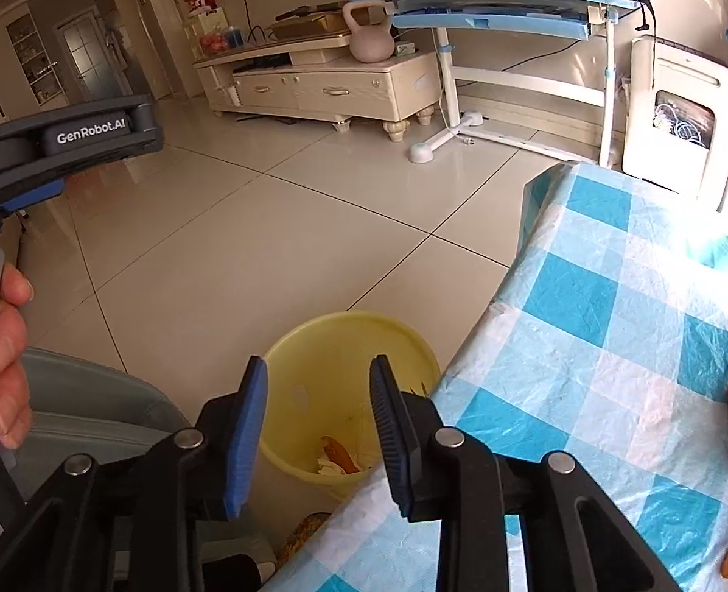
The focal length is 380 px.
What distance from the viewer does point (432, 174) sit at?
3.722ft

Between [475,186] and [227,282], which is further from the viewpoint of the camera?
[475,186]

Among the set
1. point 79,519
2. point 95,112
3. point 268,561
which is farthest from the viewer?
point 268,561

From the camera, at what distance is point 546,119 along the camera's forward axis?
1.19 metres

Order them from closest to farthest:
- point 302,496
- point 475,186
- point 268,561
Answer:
point 268,561
point 302,496
point 475,186

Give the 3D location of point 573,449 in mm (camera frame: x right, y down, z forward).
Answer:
(102, 74, 149)

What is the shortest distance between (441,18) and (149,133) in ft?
3.17

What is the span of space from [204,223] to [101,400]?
33.46 inches

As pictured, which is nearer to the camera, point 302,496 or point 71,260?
point 302,496

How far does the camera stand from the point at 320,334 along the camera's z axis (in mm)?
471

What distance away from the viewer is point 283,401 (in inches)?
18.63

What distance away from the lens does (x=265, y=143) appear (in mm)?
1604

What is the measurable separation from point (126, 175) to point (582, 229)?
233.0 cm

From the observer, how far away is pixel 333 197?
114.6 cm

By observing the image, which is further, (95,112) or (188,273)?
(188,273)

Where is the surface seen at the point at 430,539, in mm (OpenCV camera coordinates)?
(31, 104, 135)

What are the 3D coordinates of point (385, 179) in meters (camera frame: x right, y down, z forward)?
(0.075, -0.373, 1.167)

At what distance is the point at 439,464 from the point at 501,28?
95.6cm

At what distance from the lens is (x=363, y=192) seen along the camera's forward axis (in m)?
1.13

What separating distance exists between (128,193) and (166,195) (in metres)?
0.39

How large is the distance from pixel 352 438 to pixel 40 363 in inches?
19.95

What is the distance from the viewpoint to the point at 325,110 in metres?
1.45

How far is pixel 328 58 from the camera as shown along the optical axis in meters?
1.31
